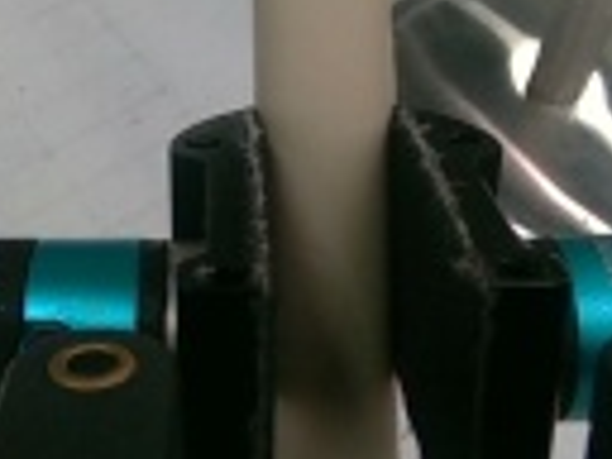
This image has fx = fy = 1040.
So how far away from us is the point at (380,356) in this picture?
11.5 centimeters
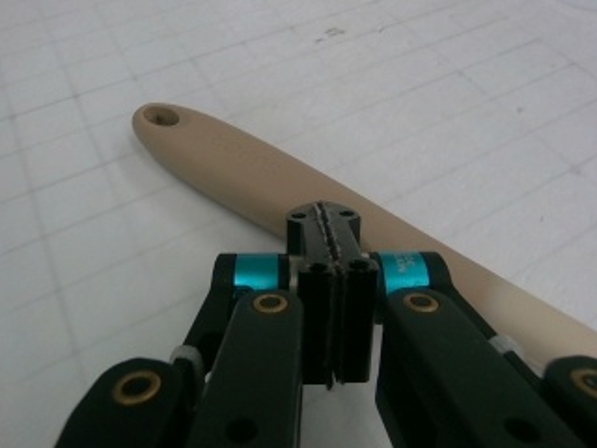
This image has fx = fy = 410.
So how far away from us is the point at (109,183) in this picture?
12.9 centimeters
